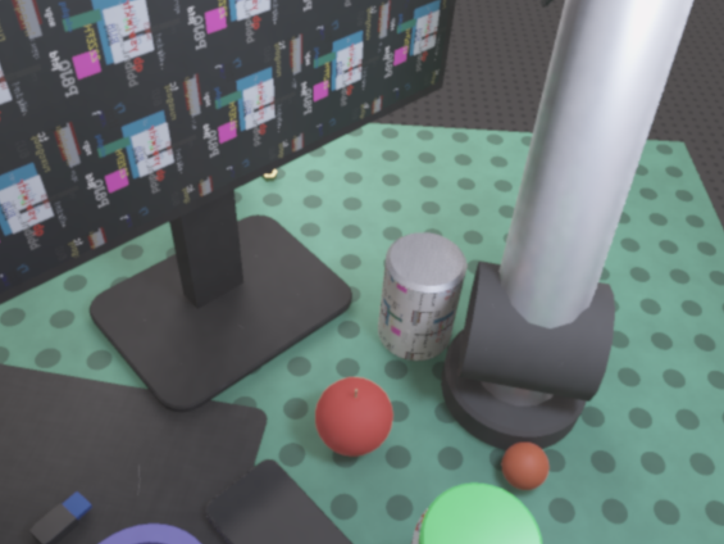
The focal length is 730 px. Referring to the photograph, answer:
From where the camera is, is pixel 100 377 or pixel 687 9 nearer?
pixel 687 9

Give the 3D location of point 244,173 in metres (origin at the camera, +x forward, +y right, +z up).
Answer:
(0.638, -0.102, 0.085)

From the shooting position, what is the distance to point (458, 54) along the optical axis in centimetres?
271.5

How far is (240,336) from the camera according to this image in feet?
2.311

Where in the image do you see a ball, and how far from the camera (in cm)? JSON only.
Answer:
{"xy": [526, 466], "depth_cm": 59.8}

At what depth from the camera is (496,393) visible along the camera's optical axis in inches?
25.19

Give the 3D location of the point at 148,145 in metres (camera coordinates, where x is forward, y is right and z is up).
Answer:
(0.549, -0.158, 0.094)

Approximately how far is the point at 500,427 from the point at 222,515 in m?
0.243

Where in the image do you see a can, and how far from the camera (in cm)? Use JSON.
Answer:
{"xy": [420, 295], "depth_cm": 63.3}

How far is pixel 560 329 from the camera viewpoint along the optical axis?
570mm

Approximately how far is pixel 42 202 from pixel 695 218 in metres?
0.724

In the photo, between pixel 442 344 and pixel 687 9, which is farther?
pixel 442 344

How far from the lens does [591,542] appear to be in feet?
1.951

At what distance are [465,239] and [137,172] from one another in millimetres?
396

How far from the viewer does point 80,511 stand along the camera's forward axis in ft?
1.912

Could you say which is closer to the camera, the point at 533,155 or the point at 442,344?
the point at 533,155

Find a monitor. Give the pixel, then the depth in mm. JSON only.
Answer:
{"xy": [117, 145], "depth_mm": 530}

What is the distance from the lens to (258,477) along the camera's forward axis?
610 millimetres

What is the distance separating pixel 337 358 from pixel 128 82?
32.3 centimetres

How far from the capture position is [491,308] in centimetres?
57.7

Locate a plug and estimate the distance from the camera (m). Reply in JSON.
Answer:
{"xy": [60, 521], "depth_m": 0.574}
